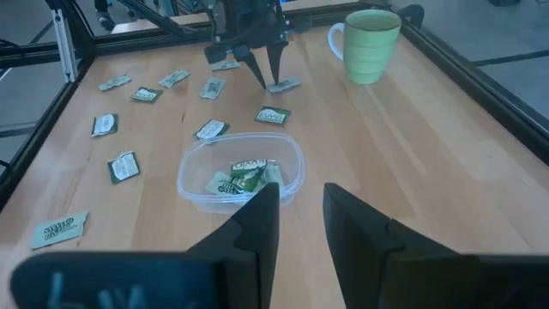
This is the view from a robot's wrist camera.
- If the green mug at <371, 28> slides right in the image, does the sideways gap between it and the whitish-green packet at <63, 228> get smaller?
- No
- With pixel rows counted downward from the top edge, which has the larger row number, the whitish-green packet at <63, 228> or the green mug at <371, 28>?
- The whitish-green packet
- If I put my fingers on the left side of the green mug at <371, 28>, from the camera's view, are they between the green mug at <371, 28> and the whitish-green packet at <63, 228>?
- Yes
